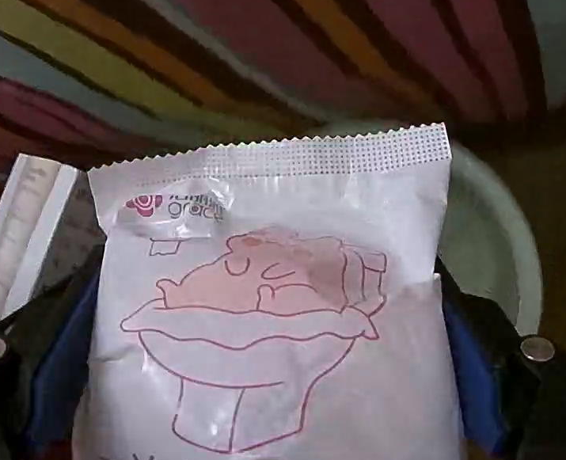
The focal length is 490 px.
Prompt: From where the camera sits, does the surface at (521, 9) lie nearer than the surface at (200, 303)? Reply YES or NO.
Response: NO

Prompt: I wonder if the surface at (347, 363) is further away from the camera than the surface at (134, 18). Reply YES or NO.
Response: NO

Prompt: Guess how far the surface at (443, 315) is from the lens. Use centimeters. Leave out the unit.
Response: 9.7

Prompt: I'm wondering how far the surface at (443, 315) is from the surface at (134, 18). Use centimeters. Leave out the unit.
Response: 16.9

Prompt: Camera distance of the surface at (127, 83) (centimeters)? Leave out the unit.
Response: 24.8

